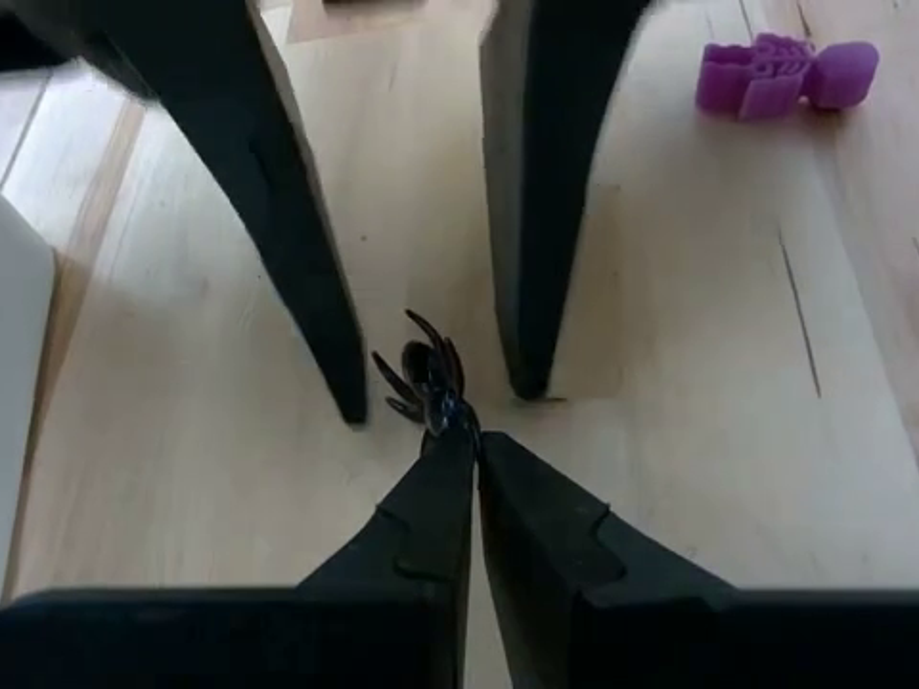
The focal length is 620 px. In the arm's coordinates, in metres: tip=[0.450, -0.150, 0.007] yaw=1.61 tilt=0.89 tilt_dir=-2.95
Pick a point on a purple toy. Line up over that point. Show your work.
Purple toy: pixel (755, 79)
Going straight down, the gripper lands at: (481, 474)
Offset right in the image ≈ 0.065 m
Offset up in the image ≈ 0.081 m
Image right, in the arm's axes = (cos(yaw), sin(yaw)) = (cos(1.61), sin(1.61)) = (-0.039, 0.999)
Image up, in the arm's axes = (-sin(yaw), cos(yaw)) = (-0.999, -0.039)
Move = offset right * image right + offset up * image up = 0.065 * (-0.039, 0.999) + 0.081 * (-0.999, -0.039) = (-0.083, 0.062) m
New position = tip + move = (0.450, -0.150) + (-0.083, 0.062) = (0.367, -0.088) m
Length of the move = sqrt((-0.083)^2 + 0.062^2) = 0.104 m
Lined up before moving (within 0.02 m)? 0.104 >= 0.02, so no
